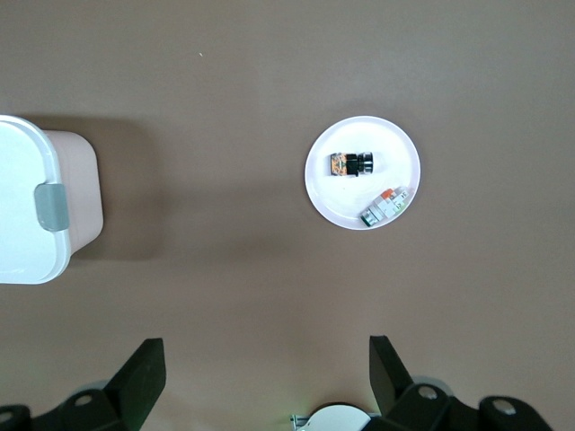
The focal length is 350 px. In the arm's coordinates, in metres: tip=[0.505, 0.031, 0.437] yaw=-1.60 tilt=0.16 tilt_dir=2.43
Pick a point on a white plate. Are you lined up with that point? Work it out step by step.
White plate: pixel (340, 197)
Going straight down, the gripper lands at: (306, 190)
Offset right in the image: about 0.057 m
Offset up in the image: about -0.012 m
Image right, in the arm's axes = (cos(yaw), sin(yaw)) = (cos(-1.60), sin(-1.60)) = (-0.029, -1.000)
Image up, in the arm's axes = (-sin(yaw), cos(yaw)) = (1.000, -0.029)
Move = offset right * image right + offset up * image up = 0.057 * (-0.029, -1.000) + (-0.012) * (1.000, -0.029) = (-0.014, -0.057) m
New position = tip + move = (0.505, 0.031) + (-0.014, -0.057) = (0.491, -0.026) m
Length of the move = sqrt((-0.014)^2 + (-0.057)^2) = 0.059 m
Lined up (within 0.02 m)? 0.059 >= 0.02, so no
